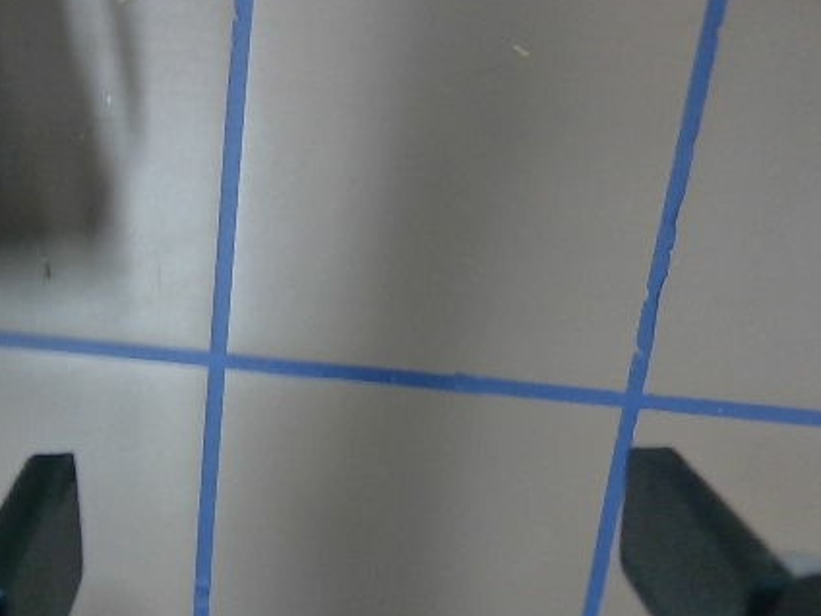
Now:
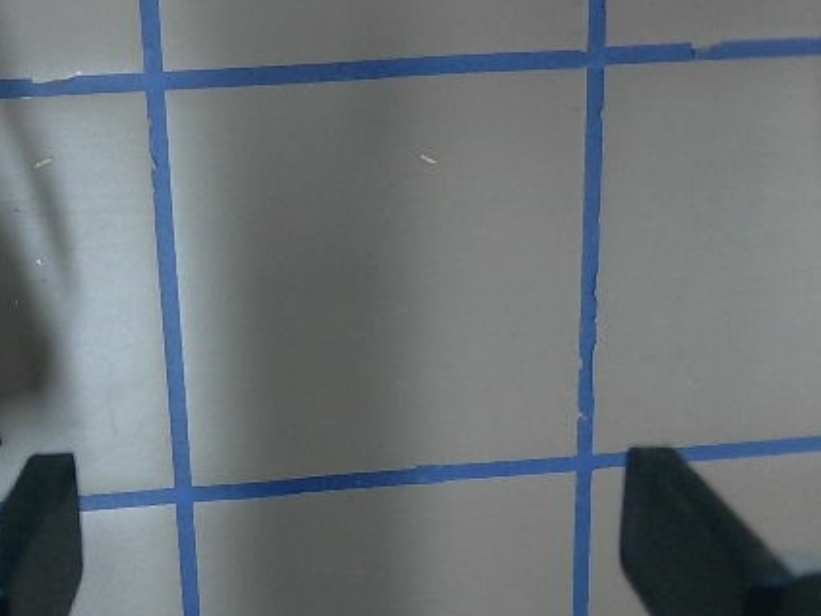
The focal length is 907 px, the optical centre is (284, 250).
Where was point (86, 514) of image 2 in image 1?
[120, 361]
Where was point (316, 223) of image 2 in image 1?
[394, 103]
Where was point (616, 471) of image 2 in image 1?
[661, 417]
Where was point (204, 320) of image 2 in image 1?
[264, 185]
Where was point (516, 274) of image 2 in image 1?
[595, 189]
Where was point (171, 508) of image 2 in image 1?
[203, 371]
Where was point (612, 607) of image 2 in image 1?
hidden
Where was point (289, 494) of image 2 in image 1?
[323, 378]
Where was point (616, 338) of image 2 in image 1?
[692, 275]
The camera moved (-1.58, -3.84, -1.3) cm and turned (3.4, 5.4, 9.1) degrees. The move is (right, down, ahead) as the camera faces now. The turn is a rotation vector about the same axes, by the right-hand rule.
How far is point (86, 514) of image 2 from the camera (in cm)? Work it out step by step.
In image 1: (120, 361)
Lens distortion: small
Without the rotation = (120, 361) rotated by (-3.4, -5.4, -9.1) degrees = (53, 451)
Parallax in y = 451 - 514 = -63 px
Pixels from centre = 451 - 250 = 201 px
Depth = (focal length * move down - pixels from centre * move ahead) / parallax = (907 * (-3.84) - 201 * (-1.3)) / (-63) = (-3482.88 - (-261.3)) / (-63) = -3221.58 / (-63) = 51.1 cm
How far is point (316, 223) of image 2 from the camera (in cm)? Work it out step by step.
In image 1: (394, 103)
Lens distortion: small
Without the rotation = (394, 103) rotated by (-3.4, -5.4, -9.1) degrees = (288, 150)
Parallax in y = 150 - 223 = -73 px
Pixels from centre = 150 - 250 = -100 px
Depth = (focal length * move down - pixels from centre * move ahead) / parallax = (907 * (-3.84) - (-100) * (-1.3)) / (-73) = (-3482.88 - 130) / (-73) = -3612.88 / (-73) = 49.5 cm
